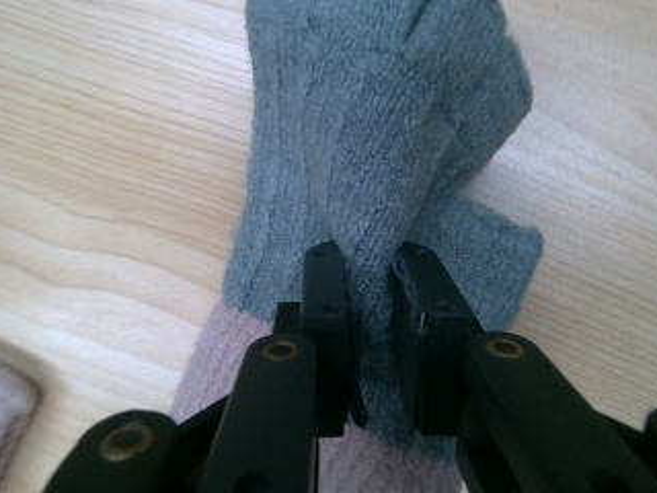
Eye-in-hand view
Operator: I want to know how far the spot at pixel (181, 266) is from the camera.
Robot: It's roughly 162 millimetres from the lens.
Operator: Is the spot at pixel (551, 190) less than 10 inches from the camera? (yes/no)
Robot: Yes.
